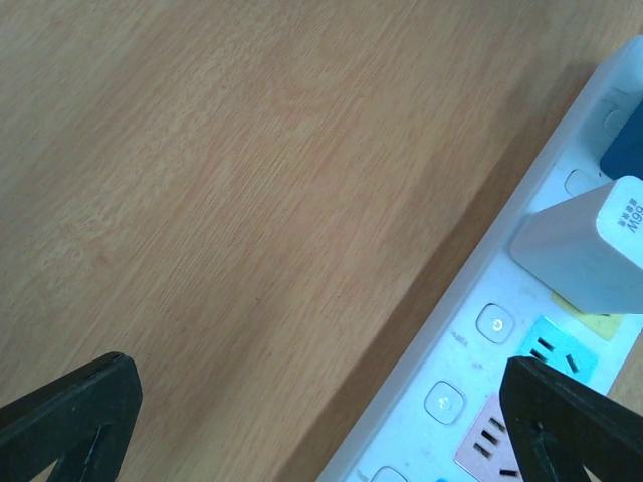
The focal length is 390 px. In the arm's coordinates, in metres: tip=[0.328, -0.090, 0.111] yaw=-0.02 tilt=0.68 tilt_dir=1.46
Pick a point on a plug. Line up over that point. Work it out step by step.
Plug: at (581, 245)
Going straight down, the gripper lands at: (305, 352)
Error right in the picture: about 0.095 m
Error up in the picture: about 0.042 m
Picture right, in the arm's axes = (cos(yaw), sin(yaw)) = (cos(-0.02), sin(-0.02)) = (1.000, -0.020)
Picture up, in the arm's axes = (-sin(yaw), cos(yaw)) = (0.020, 1.000)
Move = error right * picture right + error up * picture up = 0.095 * (1.000, -0.020) + 0.042 * (0.020, 1.000) = (0.096, 0.040) m
New position = tip + move = (0.328, -0.090) + (0.096, 0.040) = (0.424, -0.050) m
Distance to move = sqrt(0.096^2 + 0.040^2) = 0.104 m
Lined up to begin with (within 0.02 m)? 0.104 >= 0.02, so no
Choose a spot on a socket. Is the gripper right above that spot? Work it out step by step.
Socket: at (548, 343)
Going straight down, the gripper lands at: (305, 352)
Error right in the picture: about 0.107 m
Error up in the picture: about 0.007 m
Picture right, in the arm's axes = (cos(yaw), sin(yaw)) = (cos(-0.02), sin(-0.02)) = (1.000, -0.020)
Picture up, in the arm's axes = (-sin(yaw), cos(yaw)) = (0.020, 1.000)
Move = error right * picture right + error up * picture up = 0.107 * (1.000, -0.020) + 0.007 * (0.020, 1.000) = (0.107, 0.005) m
New position = tip + move = (0.328, -0.090) + (0.107, 0.005) = (0.435, -0.085) m
Distance to move = sqrt(0.107^2 + 0.005^2) = 0.107 m
Lined up (within 0.02 m)? 0.107 >= 0.02, so no
